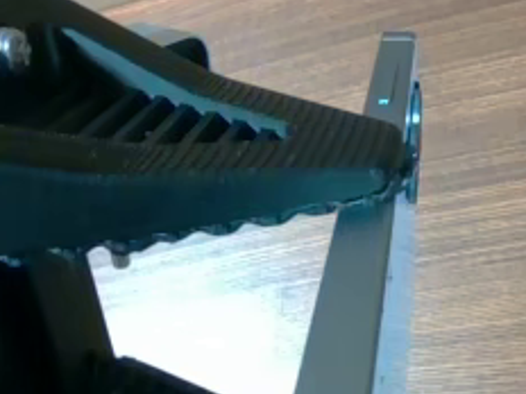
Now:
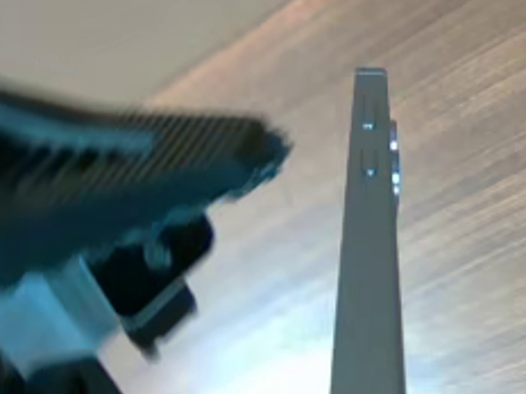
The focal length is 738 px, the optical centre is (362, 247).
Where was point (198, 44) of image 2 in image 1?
out of view
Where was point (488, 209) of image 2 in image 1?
[452, 211]
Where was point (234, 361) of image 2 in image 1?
[158, 288]
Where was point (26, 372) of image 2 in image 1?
moved
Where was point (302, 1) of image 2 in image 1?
out of view
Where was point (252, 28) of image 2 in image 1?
out of view
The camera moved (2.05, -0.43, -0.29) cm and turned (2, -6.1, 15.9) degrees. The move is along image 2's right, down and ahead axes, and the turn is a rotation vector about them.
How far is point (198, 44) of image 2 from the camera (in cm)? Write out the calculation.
Match in image 1: out of view, so can't triangulate
Depth by eye ≈ 63.8 cm
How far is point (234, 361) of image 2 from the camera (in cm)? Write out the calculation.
Match in image 1: (158, 288)
Lens distortion: small
With the camera's turn undone = (158, 288) rotated by (-2, 6.1, -15.9) degrees = (261, 355)
Disparity in x = 261 - 234 = 27 px
Pixels from centre = 261 - 362 = -101 px
Depth = (focal length * move right - pixels from centre * move ahead) / disparity = (738 * 2.05 - (-101) * (-0.29)) / 27 = (1512.9 - 29.29) / 27 = 1483.61 / 27 = 54.9 cm
